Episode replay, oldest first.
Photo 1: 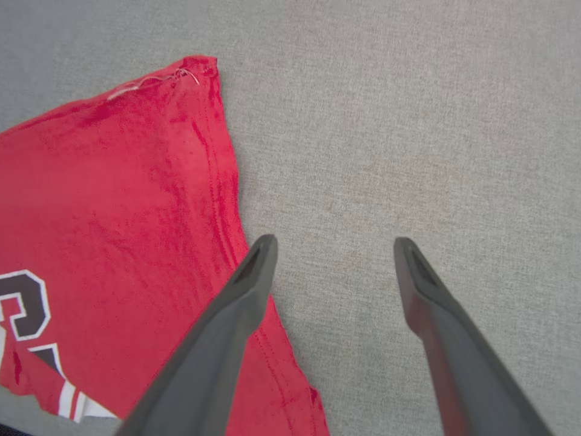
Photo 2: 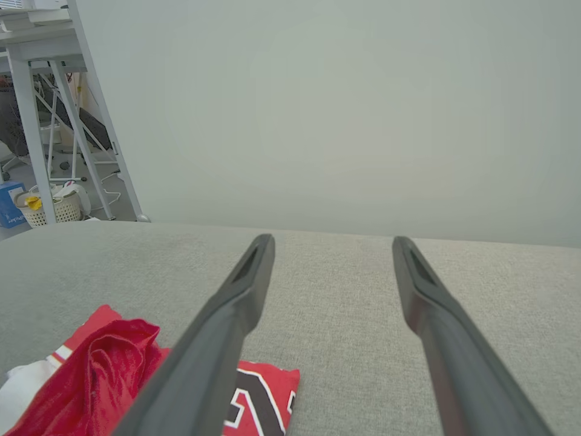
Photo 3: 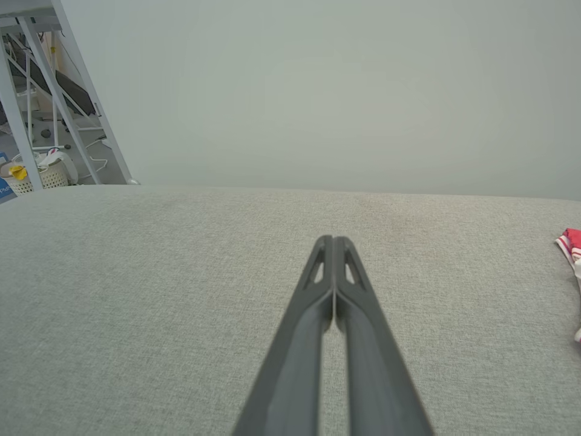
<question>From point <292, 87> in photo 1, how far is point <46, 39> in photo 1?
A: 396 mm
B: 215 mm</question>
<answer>B</answer>
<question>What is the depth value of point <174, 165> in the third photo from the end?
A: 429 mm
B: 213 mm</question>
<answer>B</answer>
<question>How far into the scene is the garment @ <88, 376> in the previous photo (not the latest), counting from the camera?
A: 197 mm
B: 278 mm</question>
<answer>A</answer>
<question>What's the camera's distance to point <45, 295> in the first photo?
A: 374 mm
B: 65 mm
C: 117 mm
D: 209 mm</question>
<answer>D</answer>
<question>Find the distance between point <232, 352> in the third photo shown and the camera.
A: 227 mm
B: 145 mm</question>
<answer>A</answer>
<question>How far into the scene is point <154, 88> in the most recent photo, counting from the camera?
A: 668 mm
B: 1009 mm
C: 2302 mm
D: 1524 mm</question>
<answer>A</answer>
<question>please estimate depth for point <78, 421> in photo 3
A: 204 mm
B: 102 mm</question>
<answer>A</answer>
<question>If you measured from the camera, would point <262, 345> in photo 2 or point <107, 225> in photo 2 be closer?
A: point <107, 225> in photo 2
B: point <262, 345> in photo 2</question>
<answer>B</answer>
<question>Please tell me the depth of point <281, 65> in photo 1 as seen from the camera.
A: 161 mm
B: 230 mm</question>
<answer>B</answer>
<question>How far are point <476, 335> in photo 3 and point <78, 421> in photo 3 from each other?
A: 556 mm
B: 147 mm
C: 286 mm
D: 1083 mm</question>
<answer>C</answer>
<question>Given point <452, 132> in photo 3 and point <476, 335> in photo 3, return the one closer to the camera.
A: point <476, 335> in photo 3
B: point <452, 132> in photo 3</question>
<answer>A</answer>
